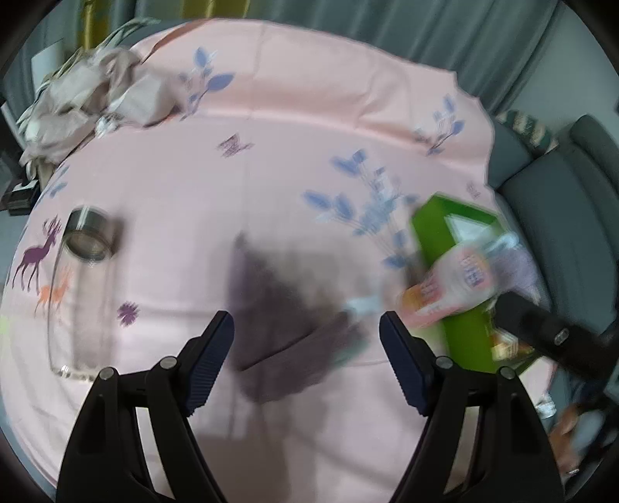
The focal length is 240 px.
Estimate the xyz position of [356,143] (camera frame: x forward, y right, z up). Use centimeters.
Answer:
(45.1, 9.7, 22.7)

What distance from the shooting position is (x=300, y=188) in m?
0.333

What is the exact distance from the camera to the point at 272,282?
248 millimetres

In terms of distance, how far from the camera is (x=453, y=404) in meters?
0.049

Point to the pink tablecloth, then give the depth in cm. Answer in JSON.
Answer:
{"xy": [271, 174], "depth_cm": 33.3}

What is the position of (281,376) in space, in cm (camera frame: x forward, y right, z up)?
(19.6, -2.6, -11.4)

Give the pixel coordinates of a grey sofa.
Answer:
(573, 217)

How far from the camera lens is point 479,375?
0.061 metres

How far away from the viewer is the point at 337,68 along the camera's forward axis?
15.67 inches

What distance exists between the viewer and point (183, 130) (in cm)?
34.0

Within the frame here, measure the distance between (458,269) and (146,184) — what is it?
15.30 inches

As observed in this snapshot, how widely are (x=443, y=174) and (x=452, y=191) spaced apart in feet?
0.203

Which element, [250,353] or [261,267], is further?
[261,267]

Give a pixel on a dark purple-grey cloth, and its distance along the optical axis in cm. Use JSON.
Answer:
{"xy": [282, 321], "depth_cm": 22.8}

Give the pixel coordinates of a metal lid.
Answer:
(87, 240)

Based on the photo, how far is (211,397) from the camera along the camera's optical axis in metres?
0.170

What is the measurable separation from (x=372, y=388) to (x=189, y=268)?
230 millimetres

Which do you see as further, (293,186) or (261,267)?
(293,186)

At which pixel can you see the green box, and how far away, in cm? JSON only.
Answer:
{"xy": [460, 341], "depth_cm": 23.1}

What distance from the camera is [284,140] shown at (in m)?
0.392

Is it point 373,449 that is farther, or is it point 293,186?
point 293,186

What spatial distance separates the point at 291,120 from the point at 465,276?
1.460ft
